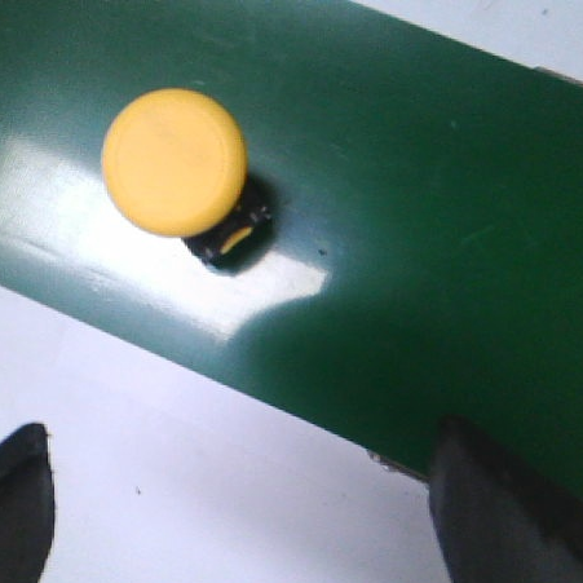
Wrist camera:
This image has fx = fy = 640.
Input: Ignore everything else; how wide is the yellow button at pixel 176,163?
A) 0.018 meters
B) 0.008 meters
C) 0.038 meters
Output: C)
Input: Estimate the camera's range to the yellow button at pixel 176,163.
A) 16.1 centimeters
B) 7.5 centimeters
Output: A)
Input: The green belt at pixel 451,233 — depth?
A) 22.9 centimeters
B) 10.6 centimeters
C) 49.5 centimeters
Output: A)
